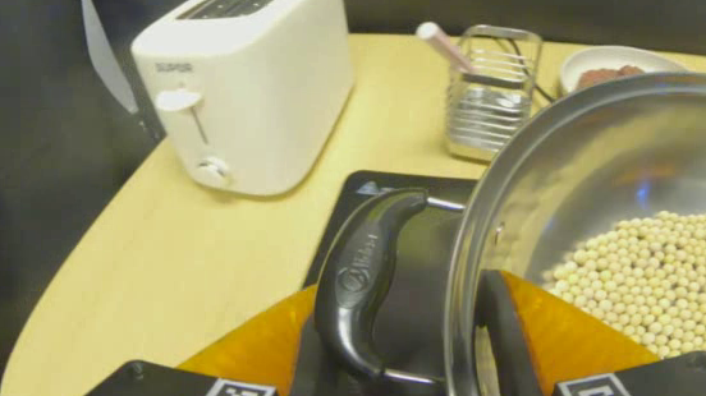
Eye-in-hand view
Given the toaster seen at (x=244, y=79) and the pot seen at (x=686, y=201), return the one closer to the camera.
The pot.
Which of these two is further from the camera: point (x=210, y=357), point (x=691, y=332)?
Point (x=691, y=332).
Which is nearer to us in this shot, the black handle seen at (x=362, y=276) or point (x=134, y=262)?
The black handle seen at (x=362, y=276).
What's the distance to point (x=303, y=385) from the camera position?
9 cm.
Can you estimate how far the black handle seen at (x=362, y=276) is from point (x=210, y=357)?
5 cm.
